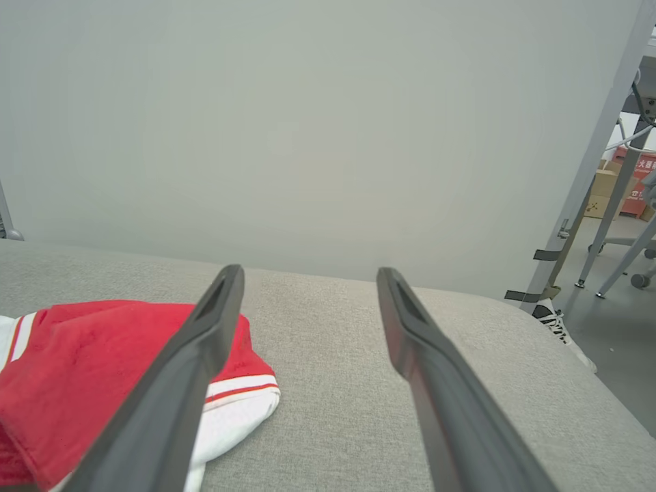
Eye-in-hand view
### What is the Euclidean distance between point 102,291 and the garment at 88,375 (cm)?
About 21.9 cm apart.

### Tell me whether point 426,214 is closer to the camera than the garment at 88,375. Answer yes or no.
no

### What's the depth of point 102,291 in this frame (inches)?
About 14.5 in from the camera.

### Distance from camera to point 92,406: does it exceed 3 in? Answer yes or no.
yes

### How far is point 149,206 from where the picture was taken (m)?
Depth: 0.672 m.

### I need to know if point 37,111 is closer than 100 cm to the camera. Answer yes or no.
yes

